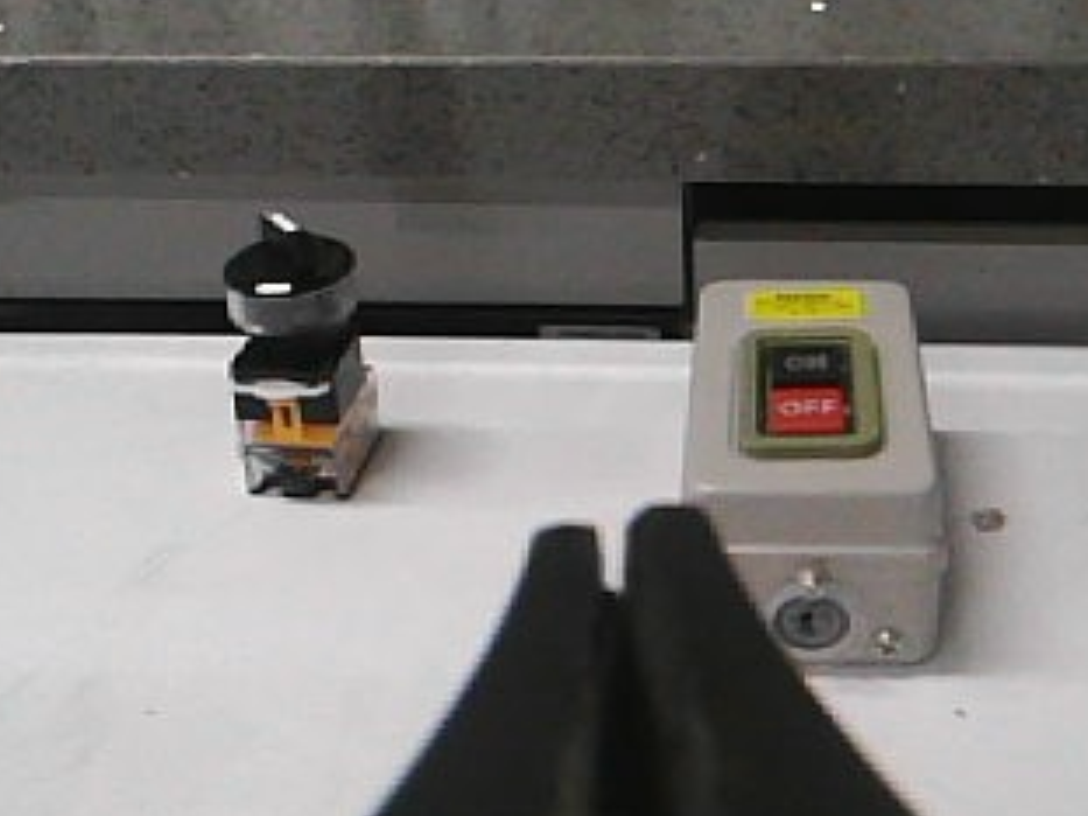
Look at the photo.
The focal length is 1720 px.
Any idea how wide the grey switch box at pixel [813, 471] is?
~56 mm

